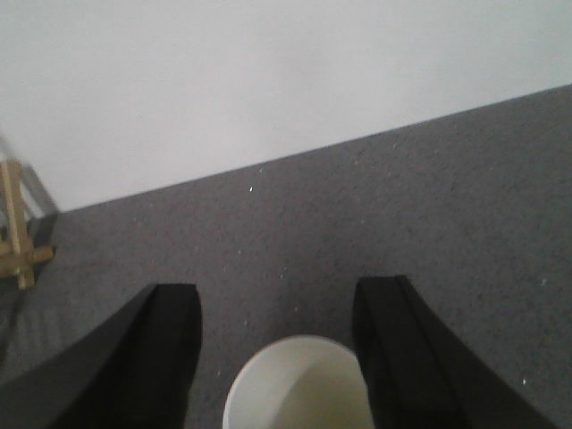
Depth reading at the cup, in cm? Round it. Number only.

30

